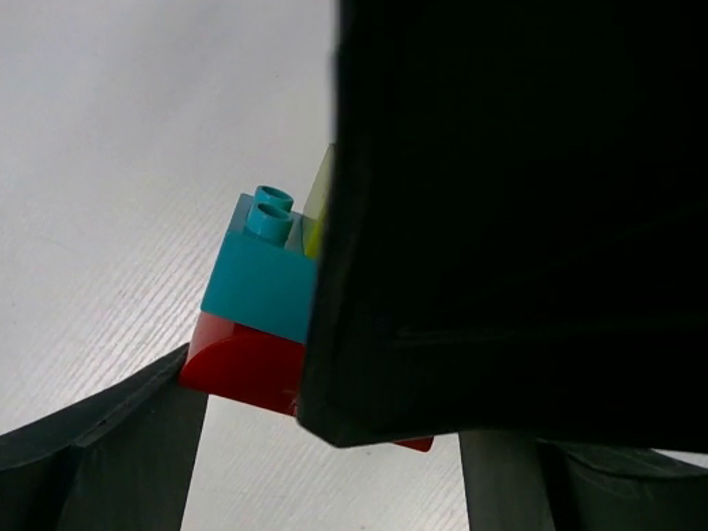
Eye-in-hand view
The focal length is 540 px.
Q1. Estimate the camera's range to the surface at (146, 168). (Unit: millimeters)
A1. 286 mm.

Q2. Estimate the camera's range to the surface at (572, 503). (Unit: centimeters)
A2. 6.7 cm.

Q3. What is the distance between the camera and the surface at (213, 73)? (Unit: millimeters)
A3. 291 mm.

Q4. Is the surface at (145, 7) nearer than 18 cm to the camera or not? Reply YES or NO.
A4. NO.

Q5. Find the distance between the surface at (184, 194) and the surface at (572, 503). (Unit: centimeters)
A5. 25.7 cm.

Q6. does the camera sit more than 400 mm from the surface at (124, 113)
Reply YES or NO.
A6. NO.

